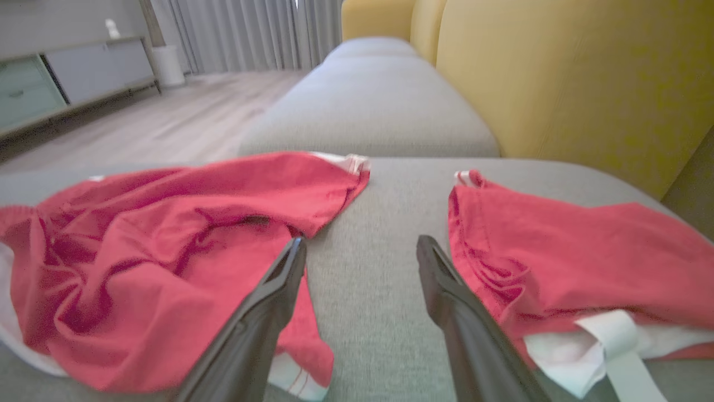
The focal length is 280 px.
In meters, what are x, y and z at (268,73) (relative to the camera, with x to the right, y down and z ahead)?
(-1.030, -1.724, 3.131)

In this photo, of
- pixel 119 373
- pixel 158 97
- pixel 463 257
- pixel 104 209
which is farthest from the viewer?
pixel 158 97

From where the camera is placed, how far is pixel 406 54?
4.689 feet

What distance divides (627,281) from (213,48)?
4.124 metres

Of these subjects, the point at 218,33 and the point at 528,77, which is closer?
the point at 528,77

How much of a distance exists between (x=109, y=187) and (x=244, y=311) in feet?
0.918

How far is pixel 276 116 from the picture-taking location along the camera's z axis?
0.621 metres

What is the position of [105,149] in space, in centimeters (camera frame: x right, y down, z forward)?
(-140.9, -41.4, 148.4)

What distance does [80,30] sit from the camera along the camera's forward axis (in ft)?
6.656

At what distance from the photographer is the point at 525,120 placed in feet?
1.647

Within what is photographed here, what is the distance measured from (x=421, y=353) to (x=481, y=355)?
0.353 feet

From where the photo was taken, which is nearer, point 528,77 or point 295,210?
point 295,210

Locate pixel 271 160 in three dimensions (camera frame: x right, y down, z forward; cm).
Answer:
(-9.2, -6.7, 29.3)

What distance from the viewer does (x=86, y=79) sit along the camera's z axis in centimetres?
180.7

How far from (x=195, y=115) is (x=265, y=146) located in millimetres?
1762

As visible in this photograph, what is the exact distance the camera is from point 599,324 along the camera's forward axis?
0.459 feet

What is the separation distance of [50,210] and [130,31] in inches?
135.16

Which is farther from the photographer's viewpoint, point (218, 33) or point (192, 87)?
point (218, 33)

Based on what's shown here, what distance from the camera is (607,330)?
13.6 centimetres

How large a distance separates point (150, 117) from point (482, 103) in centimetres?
223.1

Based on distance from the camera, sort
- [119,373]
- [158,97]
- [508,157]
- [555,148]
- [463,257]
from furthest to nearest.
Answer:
[158,97]
[508,157]
[555,148]
[463,257]
[119,373]

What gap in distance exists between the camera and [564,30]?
40.1 centimetres

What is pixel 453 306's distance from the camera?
7.6cm
